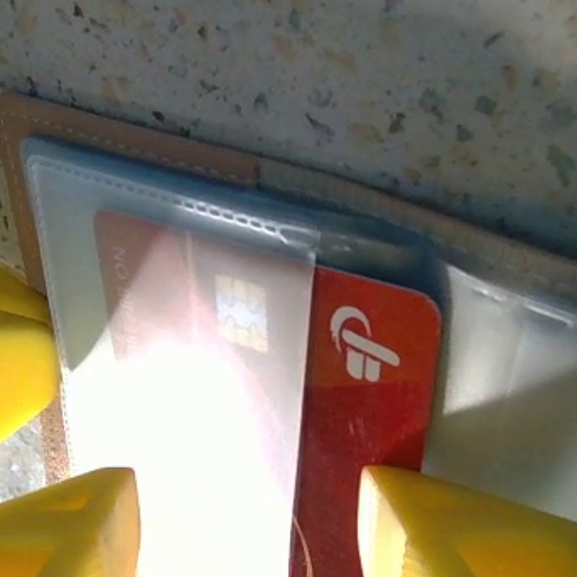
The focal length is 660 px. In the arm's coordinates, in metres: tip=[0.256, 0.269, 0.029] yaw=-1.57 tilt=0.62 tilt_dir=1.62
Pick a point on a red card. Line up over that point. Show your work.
Red card: pixel (373, 353)
Going straight down, the gripper lands at: (296, 446)
Error right in the image: about 0.010 m
Error up in the image: about 0.021 m
Image right, in the arm's axes = (cos(yaw), sin(yaw)) = (cos(-1.57), sin(-1.57)) = (0.001, -1.000)
Image up, in the arm's axes = (-sin(yaw), cos(yaw)) = (1.000, 0.001)
Move = error right * image right + error up * image up = 0.010 * (0.001, -1.000) + 0.021 * (1.000, 0.001) = (0.021, -0.010) m
Goal = tip + move = (0.256, 0.269) + (0.021, -0.010) = (0.277, 0.259) m
Distance to move = sqrt(0.021^2 + (-0.010)^2) = 0.023 m
Lined up to begin with (within 0.02 m)? 0.023 >= 0.02, so no
